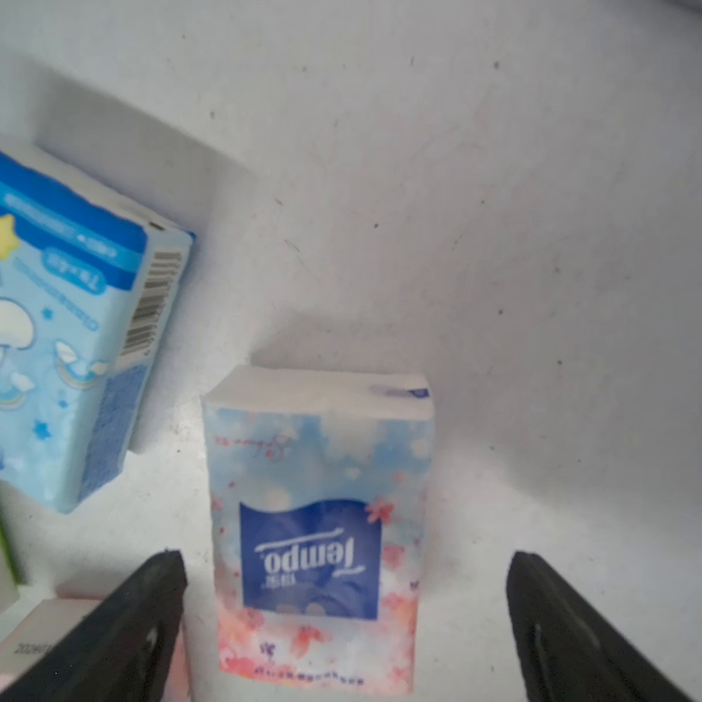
Question: to get to the pink packet seen at (315,522), which way does the gripper go and how far on each axis
[millimetres] Digits only. Count left and up and forward as positive.
Answer: +8, +15, +1

